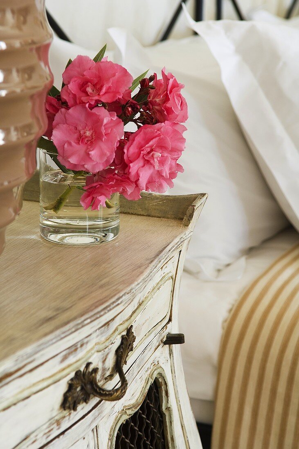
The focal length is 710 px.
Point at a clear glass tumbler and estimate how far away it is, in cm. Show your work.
Location: (70, 209)
Opposite edges: (39, 150), (103, 241)
Apparent size = sqrt((103 - 39)**2 + (241 - 150)**2) = 111 px
True size ~ 12.1 cm
Distance = focal length * true size / apparent size = 710 * 12.1 / 111 = 77.4 cm
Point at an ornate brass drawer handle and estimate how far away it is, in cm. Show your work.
Location: (89, 378)
Opposite edges: (64, 409), (134, 340)
Apparent size = sqrt((134 - 64)**2 + (409 - 340)**2) = 98 px
True size ~ 8.6 cm
Distance = focal length * true size / apparent size = 710 * 8.6 / 98 = 62.3 cm
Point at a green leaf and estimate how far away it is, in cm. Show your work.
Location: (52, 153)
Opposite edges: (39, 137), (68, 174)
Apparent size = sqrt((68 - 39)**2 + (174 - 137)**2) = 47 px
True size ~ 5.0 cm
Distance = focal length * true size / apparent size = 710 * 5.0 / 47 = 75.5 cm
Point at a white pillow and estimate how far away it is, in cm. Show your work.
Location: (210, 156)
Opposite edges: (169, 41), (243, 267)
Apparent size = sqrt((243 - 169)**2 + (267 - 41)**2) = 238 px
True size ~ 42.4 cm
Distance = focal length * true size / apparent size = 710 * 42.4 / 238 = 126.5 cm
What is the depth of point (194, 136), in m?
1.246
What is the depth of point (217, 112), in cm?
129.9
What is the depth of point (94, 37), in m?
1.493
